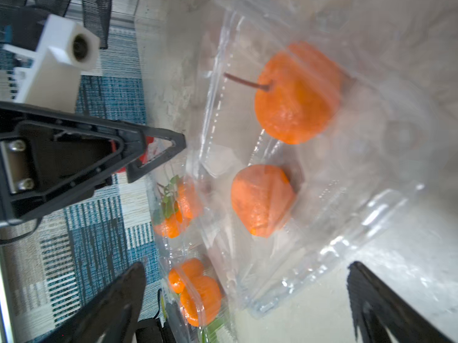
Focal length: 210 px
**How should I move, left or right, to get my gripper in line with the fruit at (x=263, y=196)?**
I'd say right.

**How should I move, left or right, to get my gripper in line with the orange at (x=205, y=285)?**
I'd say left.

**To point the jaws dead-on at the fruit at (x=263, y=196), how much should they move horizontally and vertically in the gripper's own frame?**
Go 1.4 centimetres right and 3.0 centimetres down.

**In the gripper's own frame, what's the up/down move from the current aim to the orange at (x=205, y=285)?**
I'd say 23.1 centimetres down.

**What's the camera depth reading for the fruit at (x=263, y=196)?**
Roughly 19.3 centimetres from the viewpoint.

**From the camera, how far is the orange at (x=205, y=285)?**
Around 33.0 centimetres.

